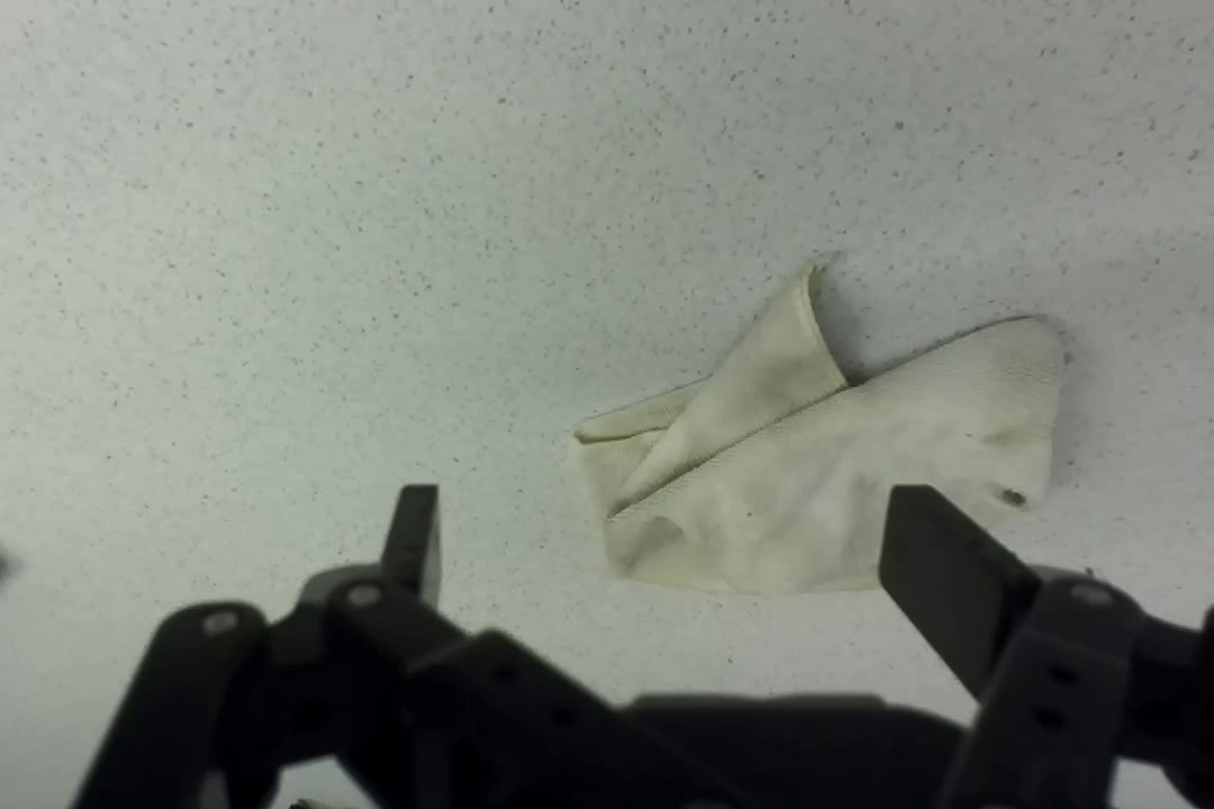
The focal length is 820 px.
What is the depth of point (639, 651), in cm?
46.9
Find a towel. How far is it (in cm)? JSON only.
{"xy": [742, 470], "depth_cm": 38.8}
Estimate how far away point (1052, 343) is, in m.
0.339
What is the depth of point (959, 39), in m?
0.278
